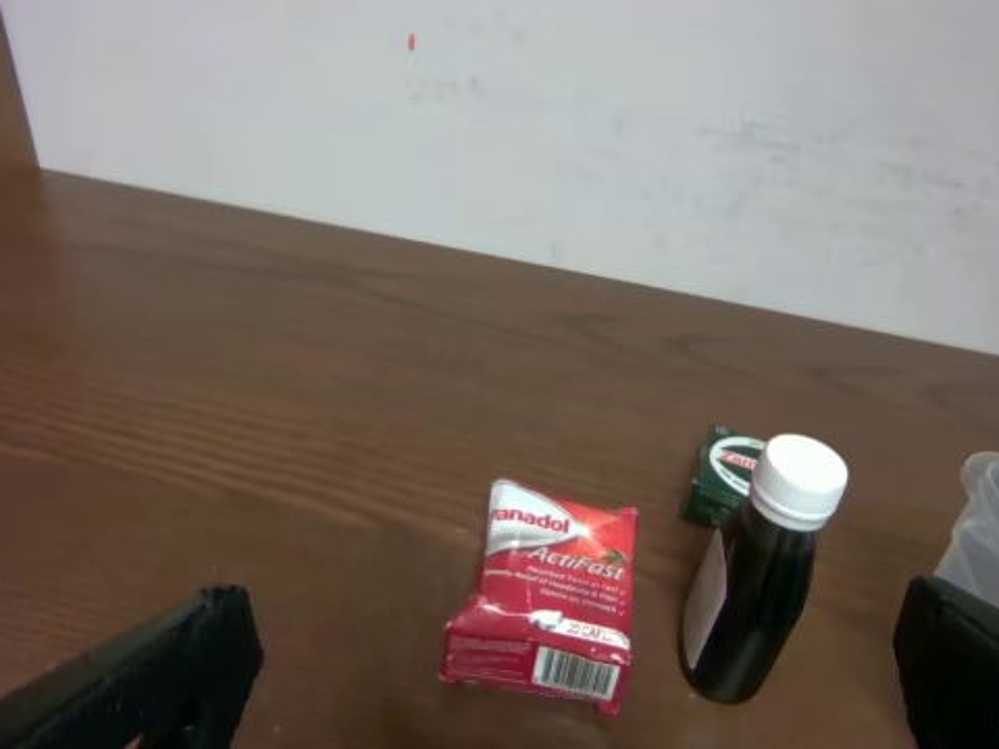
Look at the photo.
Which direction and how far sideways to align the fingertips with the green Zam-Buk box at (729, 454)? Round it. Don't use digits. Right nine centimetres
Which direction and how far sideways to align the fingertips with the dark bottle? Round it. Don't use digits. Right seven centimetres
Going 18 centimetres along the direction the fingers point: short of the green Zam-Buk box still? Yes
Camera-to-dark bottle range? Round it. Don't use digits. Twenty-four centimetres
